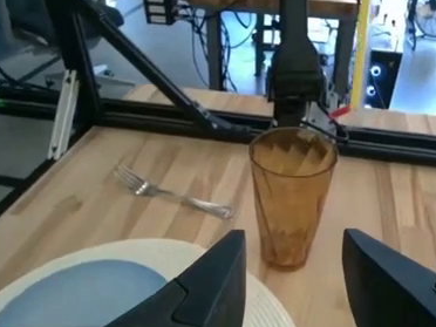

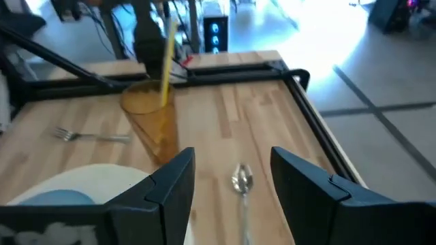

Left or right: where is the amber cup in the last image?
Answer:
Left
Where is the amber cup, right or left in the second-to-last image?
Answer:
Right
